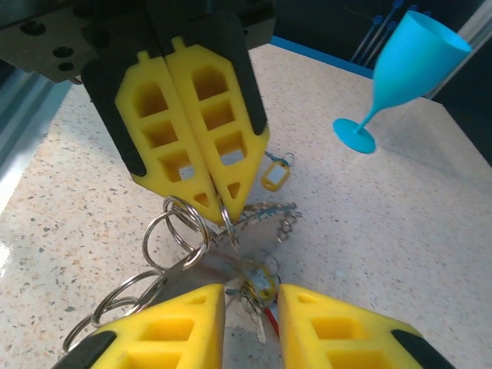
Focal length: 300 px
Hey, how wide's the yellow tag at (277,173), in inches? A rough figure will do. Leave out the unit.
1

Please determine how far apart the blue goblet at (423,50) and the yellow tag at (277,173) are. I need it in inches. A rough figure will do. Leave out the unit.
8

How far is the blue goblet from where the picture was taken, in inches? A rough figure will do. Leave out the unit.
13

